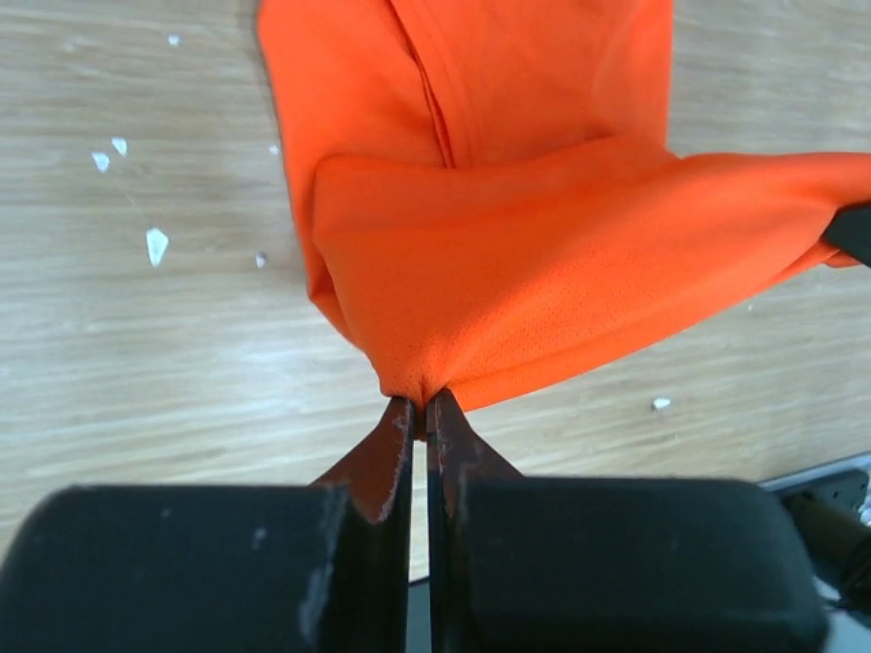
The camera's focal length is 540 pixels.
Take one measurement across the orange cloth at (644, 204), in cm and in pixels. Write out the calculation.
Real span ≈ 23.4 cm
Edge pixels: (293, 204), (844, 204)
Span in pixels = 844 − 293 = 551 px
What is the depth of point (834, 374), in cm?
47.2
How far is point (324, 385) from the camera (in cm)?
29.4
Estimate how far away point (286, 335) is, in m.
0.279
